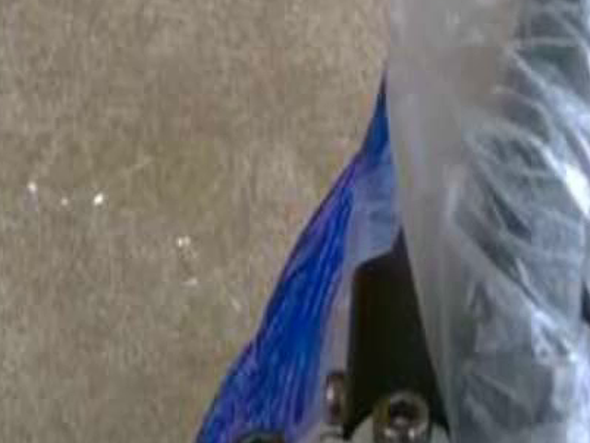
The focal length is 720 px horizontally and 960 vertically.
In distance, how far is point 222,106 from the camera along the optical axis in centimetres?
53.0

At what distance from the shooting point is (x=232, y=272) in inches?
18.65

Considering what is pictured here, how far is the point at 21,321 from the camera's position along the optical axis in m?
0.424

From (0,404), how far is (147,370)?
76mm

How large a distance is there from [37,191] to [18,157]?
22 mm

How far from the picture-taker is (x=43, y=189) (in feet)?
1.524

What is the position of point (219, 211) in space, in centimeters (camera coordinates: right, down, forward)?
(-4.8, -0.4, 49.1)

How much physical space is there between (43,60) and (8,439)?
20.1 cm

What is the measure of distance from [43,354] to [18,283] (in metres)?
0.037

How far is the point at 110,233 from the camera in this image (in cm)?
46.3

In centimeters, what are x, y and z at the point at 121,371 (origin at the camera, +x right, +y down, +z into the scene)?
(-9.7, 6.5, 42.5)

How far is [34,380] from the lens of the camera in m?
0.411

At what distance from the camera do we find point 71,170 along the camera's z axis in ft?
1.558

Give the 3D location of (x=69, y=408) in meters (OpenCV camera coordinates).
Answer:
(-0.121, 0.077, 0.409)

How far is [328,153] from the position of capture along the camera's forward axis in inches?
21.18

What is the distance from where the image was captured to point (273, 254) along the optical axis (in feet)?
1.598
